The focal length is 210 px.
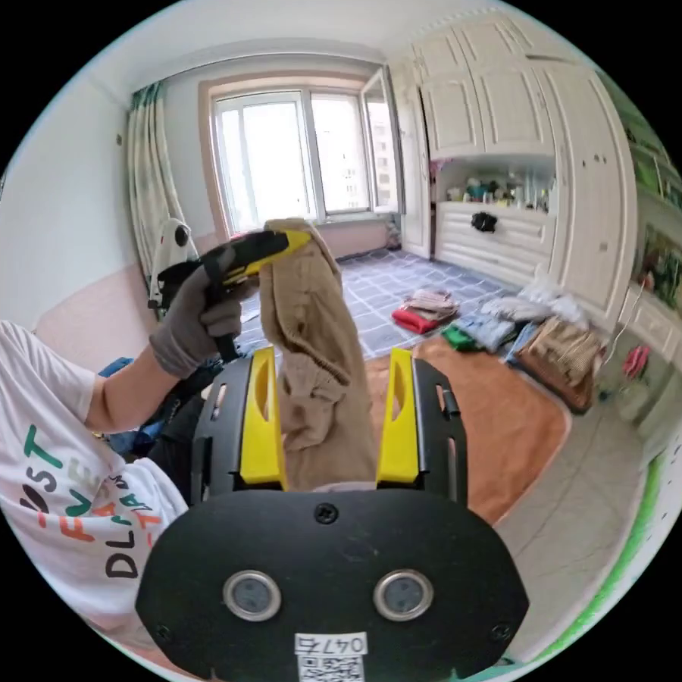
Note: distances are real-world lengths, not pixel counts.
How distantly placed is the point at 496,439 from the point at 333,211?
7.887 feet

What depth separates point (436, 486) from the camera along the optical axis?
54mm

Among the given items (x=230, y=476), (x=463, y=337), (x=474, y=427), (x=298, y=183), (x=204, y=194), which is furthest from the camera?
(x=298, y=183)

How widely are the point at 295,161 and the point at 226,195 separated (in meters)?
0.785

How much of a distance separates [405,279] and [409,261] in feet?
1.638

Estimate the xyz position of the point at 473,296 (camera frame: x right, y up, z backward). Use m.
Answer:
(0.838, 0.286, -1.178)

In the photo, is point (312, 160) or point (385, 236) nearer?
point (312, 160)

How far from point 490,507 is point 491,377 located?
0.455 meters

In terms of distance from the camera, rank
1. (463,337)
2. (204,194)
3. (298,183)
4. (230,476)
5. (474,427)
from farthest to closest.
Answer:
(298,183) > (204,194) > (463,337) > (474,427) > (230,476)

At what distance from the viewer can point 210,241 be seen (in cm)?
154.9

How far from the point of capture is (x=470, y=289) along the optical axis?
1.270 m

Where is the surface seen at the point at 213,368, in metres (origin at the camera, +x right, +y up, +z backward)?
(-0.414, -0.086, -0.612)

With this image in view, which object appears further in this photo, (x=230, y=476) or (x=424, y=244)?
(x=424, y=244)

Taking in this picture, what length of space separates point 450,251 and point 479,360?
4.173 feet

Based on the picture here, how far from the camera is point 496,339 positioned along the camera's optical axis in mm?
750

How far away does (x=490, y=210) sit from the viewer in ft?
3.602

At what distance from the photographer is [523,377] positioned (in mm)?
603

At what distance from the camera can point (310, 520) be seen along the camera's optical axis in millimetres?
40

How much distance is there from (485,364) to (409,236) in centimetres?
168.5

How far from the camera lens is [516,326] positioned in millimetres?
777

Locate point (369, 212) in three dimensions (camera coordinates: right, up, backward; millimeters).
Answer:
(325, 1473, -2186)

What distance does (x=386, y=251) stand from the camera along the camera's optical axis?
2.198m

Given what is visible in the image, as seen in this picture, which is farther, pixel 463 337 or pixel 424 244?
pixel 424 244
